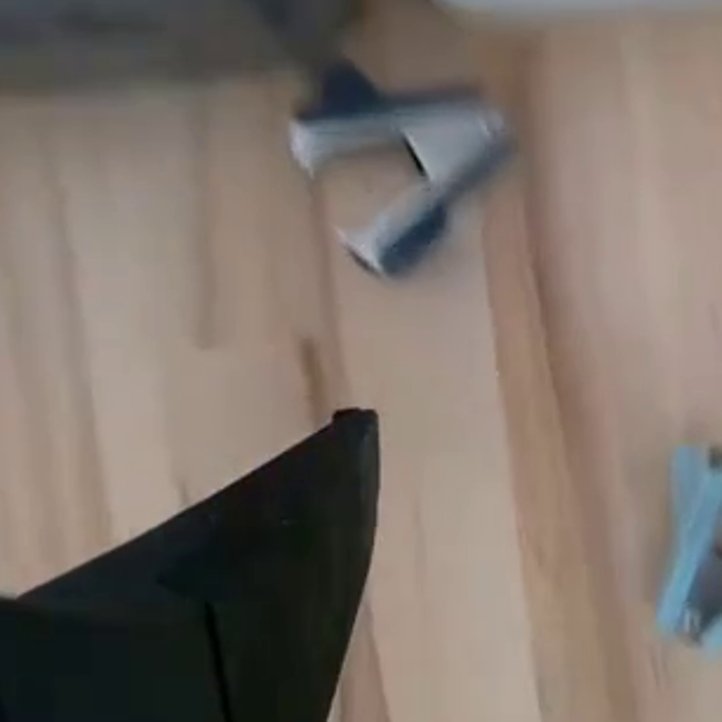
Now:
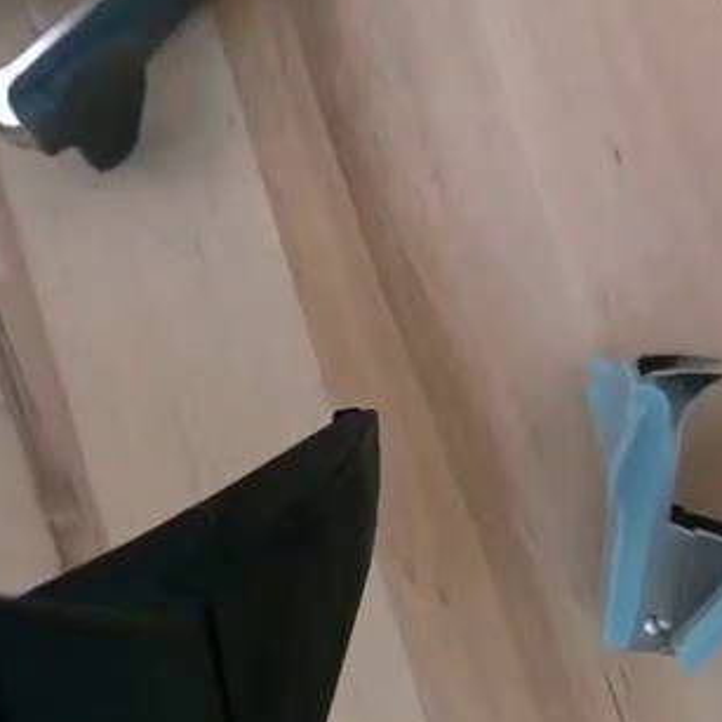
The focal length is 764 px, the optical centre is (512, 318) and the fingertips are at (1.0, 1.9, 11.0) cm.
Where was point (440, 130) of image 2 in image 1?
[604, 281]
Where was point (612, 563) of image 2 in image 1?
[670, 580]
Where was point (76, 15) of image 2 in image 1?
[407, 197]
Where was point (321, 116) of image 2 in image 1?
[530, 261]
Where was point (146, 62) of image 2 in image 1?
[438, 225]
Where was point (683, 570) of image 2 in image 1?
[716, 588]
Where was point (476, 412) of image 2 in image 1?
[598, 475]
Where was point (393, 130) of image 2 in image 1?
[573, 277]
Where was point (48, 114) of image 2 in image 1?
[386, 254]
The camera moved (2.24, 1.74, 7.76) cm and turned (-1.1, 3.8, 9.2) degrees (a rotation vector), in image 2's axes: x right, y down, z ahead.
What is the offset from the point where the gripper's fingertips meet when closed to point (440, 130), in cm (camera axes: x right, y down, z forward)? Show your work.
Match in image 1: (604, 281)
Lens distortion: small
Corrected for the turn = (604, 281) rotated by (1.1, -3.8, -9.2) degrees = (545, 256)
Disparity in y = 256 − 130 = 126 px
Pixels from centre = 256 − 318 = -62 px
Depth = (focal length × move down − pixels from centre × move ahead) ÷ disparity = (764 × 1.74 − (-62) × 7.76) ÷ 126 = (1329.36 − (-481.12)) ÷ 126 = 1810.48 ÷ 126 = 14.4 cm
Right of the camera = (x − centre x) × depth ÷ focal length = (440 − 512) × 14.4 ÷ 764 = -1.4 cm
Down from the camera = (y − centre y) × depth ÷ focal length = (130 − 318) × 14.4 ÷ 764 = -3.5 cm
Offset = (right, down, depth) − fingertips = (-1.4, -3.5, 14.4) − (1.0, 1.9, 11.0) = (-2.4, -5.4, 3.4) cm
Would the fingertips close on that exact spot? no
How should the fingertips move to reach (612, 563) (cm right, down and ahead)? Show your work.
Match in image 1: (670, 580)
Lens distortion: small
Corrected for the turn = (670, 580) rotated by (1.1, -3.8, -9.2) degrees = (655, 536)
Disparity in x = 655 − 612 = 43 px
Pixels from centre = 655 − 512 = 143 px
Depth = (focal length × move right − pixels from centre × move ahead) ÷ disparity = (764 × 2.24 − 143 × 7.76) ÷ 43 = (1711.36 − 1109.68) ÷ 43 = 601.68 ÷ 43 = 14.0 cm
Right of the camera = (x − centre x) × depth ÷ focal length = (612 − 512) × 14.0 ÷ 764 = 1.8 cm
Down from the camera = (y − centre y) × depth ÷ focal length = (563 − 318) × 14.0 ÷ 764 = 4.5 cm
Offset = (right, down, depth) − fingertips = (1.8, 4.5, 14.0) − (1.0, 1.9, 11.0) = (0.8, 2.6, 3.0) cm
Would the fingertips close on that exact spot? no
